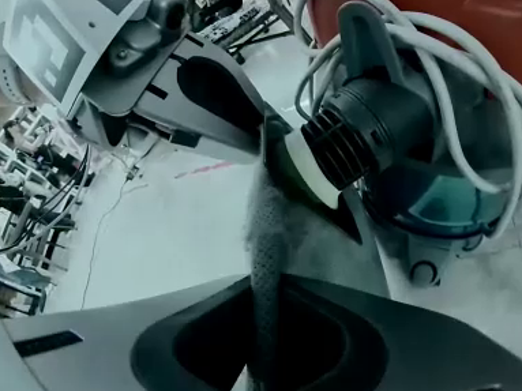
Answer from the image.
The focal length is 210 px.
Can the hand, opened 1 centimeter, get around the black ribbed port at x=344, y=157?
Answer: nope
